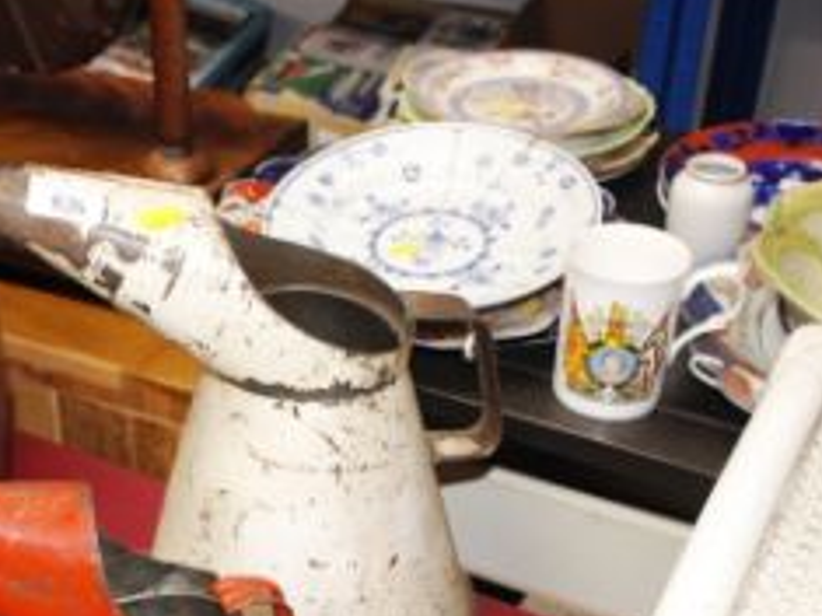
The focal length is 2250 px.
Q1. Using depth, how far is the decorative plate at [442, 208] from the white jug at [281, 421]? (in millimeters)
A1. Approx. 394 millimeters

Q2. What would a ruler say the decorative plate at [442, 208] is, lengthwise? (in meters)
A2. Approx. 0.219 meters

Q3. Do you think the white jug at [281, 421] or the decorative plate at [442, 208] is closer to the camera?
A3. The white jug

